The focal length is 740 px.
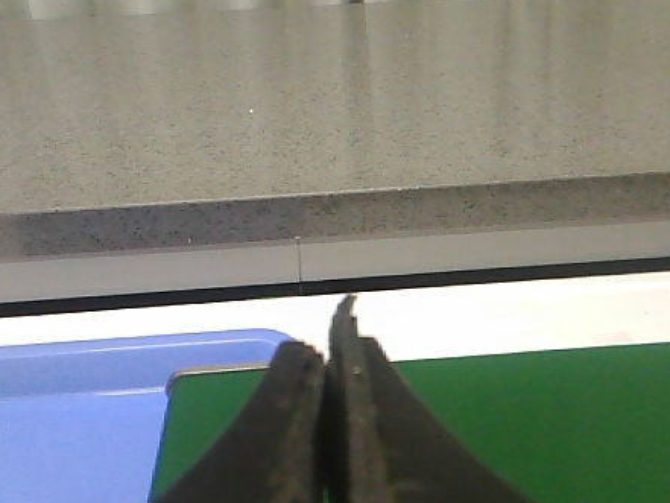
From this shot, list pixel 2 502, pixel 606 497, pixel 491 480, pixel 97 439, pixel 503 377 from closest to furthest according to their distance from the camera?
pixel 491 480
pixel 606 497
pixel 503 377
pixel 2 502
pixel 97 439

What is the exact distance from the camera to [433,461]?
80 millimetres

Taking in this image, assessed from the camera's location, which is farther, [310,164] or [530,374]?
[310,164]

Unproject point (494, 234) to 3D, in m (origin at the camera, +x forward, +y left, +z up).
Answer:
(0.602, -0.129, 0.014)

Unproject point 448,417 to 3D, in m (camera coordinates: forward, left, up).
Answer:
(0.401, -0.060, -0.087)

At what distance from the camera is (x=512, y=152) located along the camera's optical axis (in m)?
0.616

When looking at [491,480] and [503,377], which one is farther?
[503,377]

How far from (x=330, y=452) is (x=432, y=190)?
1.562 ft

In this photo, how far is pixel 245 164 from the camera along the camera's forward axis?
62.3 centimetres

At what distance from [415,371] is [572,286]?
237 millimetres

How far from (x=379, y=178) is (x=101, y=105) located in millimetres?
342

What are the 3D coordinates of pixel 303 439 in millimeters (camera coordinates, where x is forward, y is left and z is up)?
(91, 4, -23)

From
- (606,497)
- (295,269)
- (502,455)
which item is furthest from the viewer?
(295,269)

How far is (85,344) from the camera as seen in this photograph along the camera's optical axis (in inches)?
20.62

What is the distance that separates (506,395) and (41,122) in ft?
1.763

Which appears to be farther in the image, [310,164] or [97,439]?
[310,164]

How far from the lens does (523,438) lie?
0.385 metres

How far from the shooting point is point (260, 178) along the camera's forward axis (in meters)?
0.598

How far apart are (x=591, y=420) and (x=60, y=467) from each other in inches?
12.50

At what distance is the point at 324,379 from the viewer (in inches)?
4.48

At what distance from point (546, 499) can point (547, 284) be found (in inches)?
11.37

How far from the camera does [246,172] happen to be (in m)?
0.608

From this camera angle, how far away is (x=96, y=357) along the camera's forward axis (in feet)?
1.698
